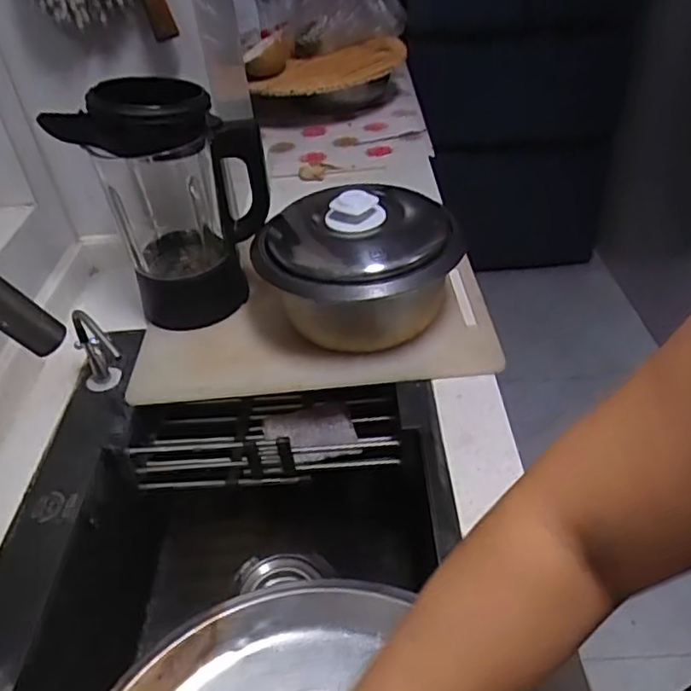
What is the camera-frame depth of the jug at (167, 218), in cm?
82.0
